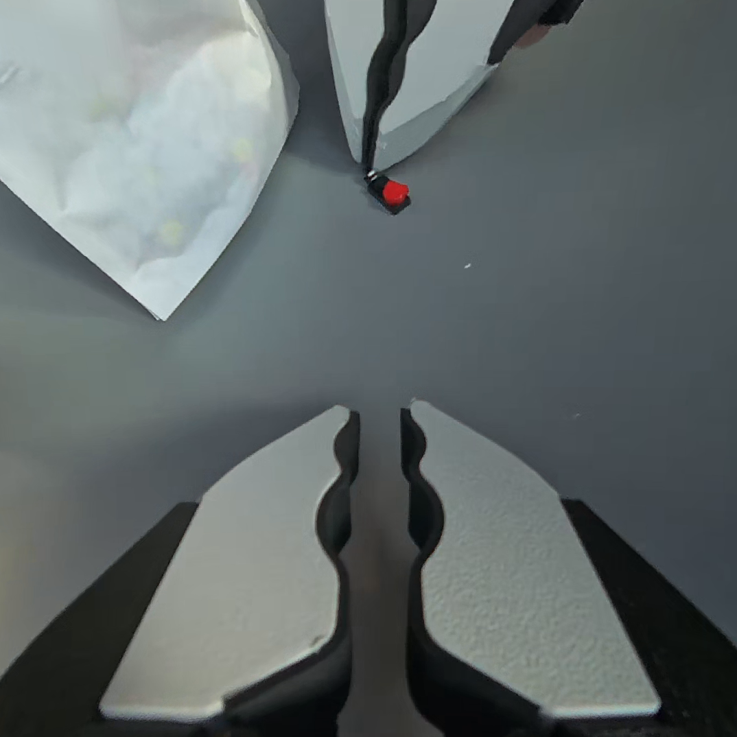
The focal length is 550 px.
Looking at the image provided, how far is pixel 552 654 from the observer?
0.064 metres

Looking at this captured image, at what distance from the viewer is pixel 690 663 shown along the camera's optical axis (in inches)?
2.45

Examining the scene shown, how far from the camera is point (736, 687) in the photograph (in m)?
0.059

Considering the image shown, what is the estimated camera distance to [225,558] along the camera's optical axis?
0.267 ft

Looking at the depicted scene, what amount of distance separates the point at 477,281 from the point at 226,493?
131 mm

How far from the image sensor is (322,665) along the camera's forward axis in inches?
2.55

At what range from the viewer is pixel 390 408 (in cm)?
18.2

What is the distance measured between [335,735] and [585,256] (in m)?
0.170

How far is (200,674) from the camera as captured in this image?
6.3 cm

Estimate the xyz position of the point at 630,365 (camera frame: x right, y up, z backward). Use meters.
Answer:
(0.083, 0.000, -0.174)

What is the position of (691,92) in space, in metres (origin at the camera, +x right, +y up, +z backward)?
(0.120, 0.100, -0.218)

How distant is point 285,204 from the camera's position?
23.0cm

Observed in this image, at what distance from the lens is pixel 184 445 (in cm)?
18.9

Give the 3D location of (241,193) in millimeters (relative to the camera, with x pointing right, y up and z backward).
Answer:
(-46, 62, -217)

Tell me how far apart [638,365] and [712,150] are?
89 mm
